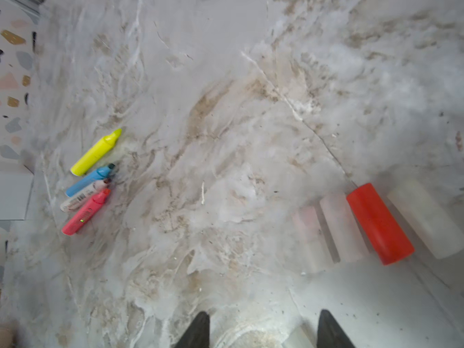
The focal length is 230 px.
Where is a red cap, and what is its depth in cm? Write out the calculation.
Position in the image: (379, 223)
Edge pixels: (365, 233), (392, 216)
Apparent size = sqrt((392 - 365)**2 + (233 - 216)**2) = 32 px
True size ~ 1.5 cm
Depth = focal length * true size / apparent size = 230 * 1.5 / 32 = 10.8 cm
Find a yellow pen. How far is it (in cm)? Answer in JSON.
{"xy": [96, 152], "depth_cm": 30.0}
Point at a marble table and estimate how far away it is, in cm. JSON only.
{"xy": [224, 94], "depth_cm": 20.1}
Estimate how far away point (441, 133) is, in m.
0.117
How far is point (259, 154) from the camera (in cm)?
17.6
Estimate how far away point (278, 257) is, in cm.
16.0
